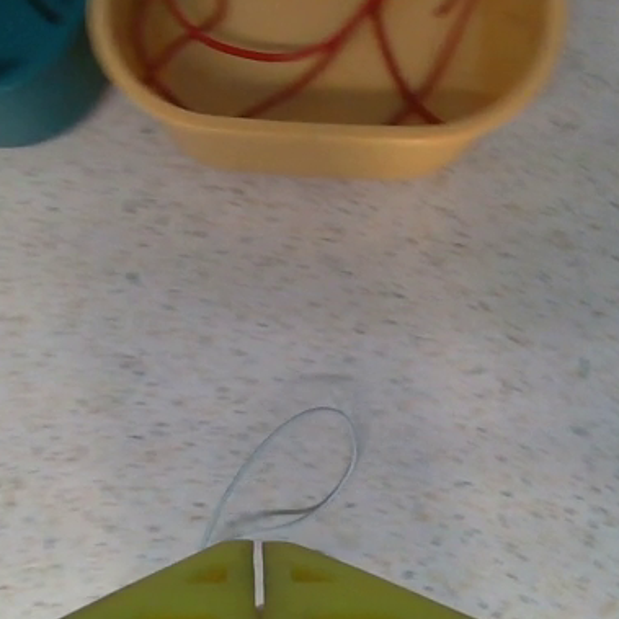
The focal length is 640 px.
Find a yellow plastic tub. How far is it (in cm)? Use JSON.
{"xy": [172, 0], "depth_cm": 26.5}
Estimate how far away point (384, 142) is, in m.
0.21
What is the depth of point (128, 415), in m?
0.27
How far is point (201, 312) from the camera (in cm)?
27.2
